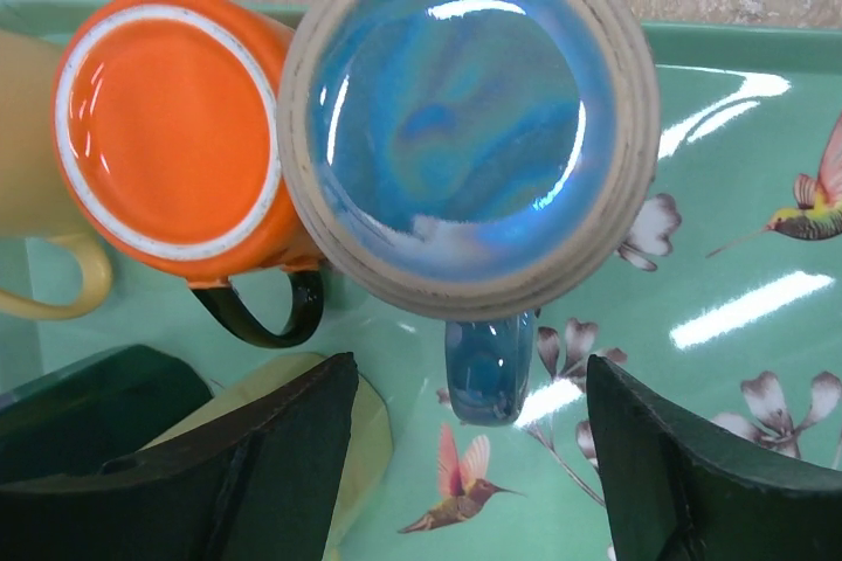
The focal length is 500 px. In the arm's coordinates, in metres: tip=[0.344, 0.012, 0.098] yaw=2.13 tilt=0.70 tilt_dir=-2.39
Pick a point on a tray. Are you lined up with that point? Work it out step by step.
Tray: pixel (808, 339)
Spot straight below the gripper: (470, 367)
Error right in the image: about 0.130 m
Error up in the image: about -0.008 m (measured parallel to the ground, though from here the point appears above the landing spot)
Image right, in the arm's axes = (cos(yaw), sin(yaw)) = (cos(2.13), sin(2.13)) = (-0.531, 0.848)
Image up, in the arm's axes = (-sin(yaw), cos(yaw)) = (-0.848, -0.531)
Move = error right * image right + error up * image up = 0.130 * (-0.531, 0.848) + (-0.008) * (-0.848, -0.531) = (-0.062, 0.114) m
New position = tip + move = (0.344, 0.012) + (-0.062, 0.114) = (0.282, 0.126) m
Length of the move = sqrt((-0.062)^2 + 0.114^2) = 0.130 m
Lined up (within 0.02 m)? 0.130 >= 0.02, so no
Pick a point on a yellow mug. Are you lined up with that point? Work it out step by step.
Yellow mug: pixel (36, 213)
Spot straight below the gripper: (470, 367)
Error right in the image: about -0.172 m
Error up in the image: about 0.043 m
Image right, in the arm's axes = (cos(yaw), sin(yaw)) = (cos(2.13), sin(2.13)) = (-0.531, 0.848)
Image up, in the arm's axes = (-sin(yaw), cos(yaw)) = (-0.848, -0.531)
Move = error right * image right + error up * image up = -0.172 * (-0.531, 0.848) + 0.043 * (-0.848, -0.531) = (0.055, -0.169) m
New position = tip + move = (0.344, 0.012) + (0.055, -0.169) = (0.399, -0.157) m
Length of the move = sqrt(0.055^2 + (-0.169)^2) = 0.178 m
Lined up (within 0.02 m)? 0.178 >= 0.02, so no
